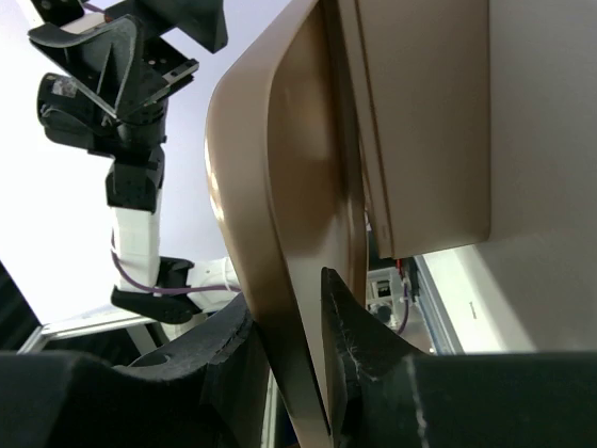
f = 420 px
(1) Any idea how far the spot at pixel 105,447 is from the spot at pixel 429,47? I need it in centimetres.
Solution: 18.4
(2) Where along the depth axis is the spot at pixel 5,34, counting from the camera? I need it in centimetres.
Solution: 75.6
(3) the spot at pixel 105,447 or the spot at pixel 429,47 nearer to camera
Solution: spot at pixel 105,447
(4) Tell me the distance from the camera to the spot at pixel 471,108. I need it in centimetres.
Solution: 19.0
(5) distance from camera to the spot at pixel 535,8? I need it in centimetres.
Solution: 12.9
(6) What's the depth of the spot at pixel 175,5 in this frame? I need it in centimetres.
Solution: 39.5
